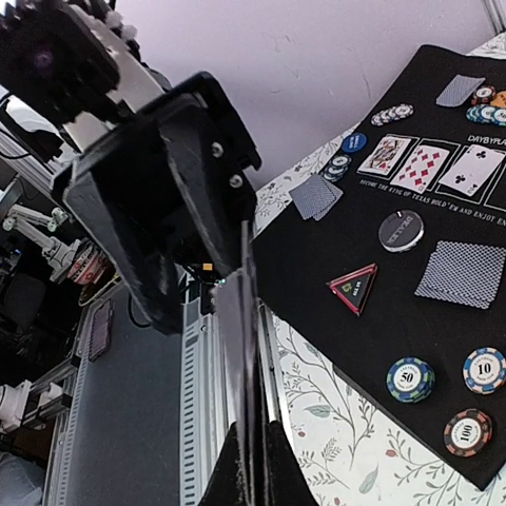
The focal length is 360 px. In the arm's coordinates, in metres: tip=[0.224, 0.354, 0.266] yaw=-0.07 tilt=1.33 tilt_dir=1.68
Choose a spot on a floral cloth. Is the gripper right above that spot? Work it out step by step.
Floral cloth: pixel (357, 459)
Spot straight below the gripper: (434, 490)
Error right in the picture ~ -0.068 m
Error up in the picture ~ 0.050 m
Picture right, in the arm's axes = (cos(yaw), sin(yaw)) = (cos(-0.07), sin(-0.07)) = (0.998, -0.070)
Picture up, in the arm's axes = (-sin(yaw), cos(yaw)) = (0.070, 0.998)
Move = error right * picture right + error up * picture up = -0.068 * (0.998, -0.070) + 0.050 * (0.070, 0.998) = (-0.064, 0.055) m
Goal = tip + move = (0.224, 0.354) + (-0.064, 0.055) = (0.160, 0.409) m
Distance to move = sqrt((-0.064)**2 + 0.055**2) = 0.084 m
Lined up (within 0.02 m)? 0.084 >= 0.02, so no
